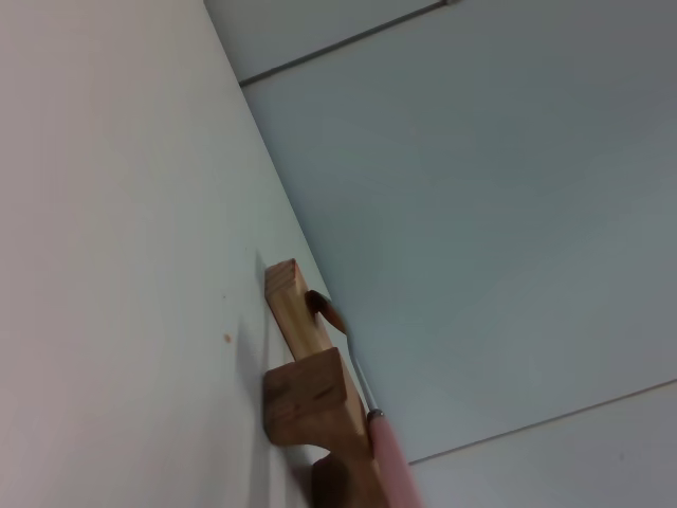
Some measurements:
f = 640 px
Question: I need to know which is nearer the camera, the surface at x=363, y=257 or the handle located at x=391, y=466.
A: the handle located at x=391, y=466 B: the surface at x=363, y=257
Answer: A: the handle located at x=391, y=466

Question: Find the depth of the surface at x=156, y=382.
A: 3.1 inches B: 5.7 inches
Answer: B: 5.7 inches

Question: How far does the surface at x=460, y=28 lie from the point of view of this shot?
A: 35.3 inches B: 67.3 inches C: 18.5 inches D: 128.5 inches
Answer: C: 18.5 inches

